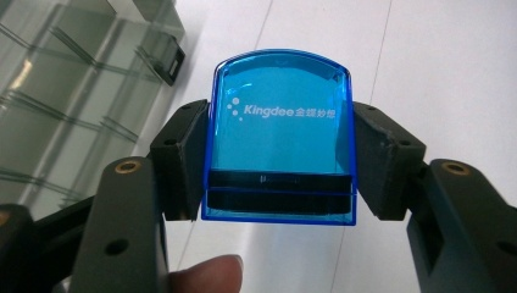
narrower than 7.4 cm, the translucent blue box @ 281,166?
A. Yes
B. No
A
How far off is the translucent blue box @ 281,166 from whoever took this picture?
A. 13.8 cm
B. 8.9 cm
B
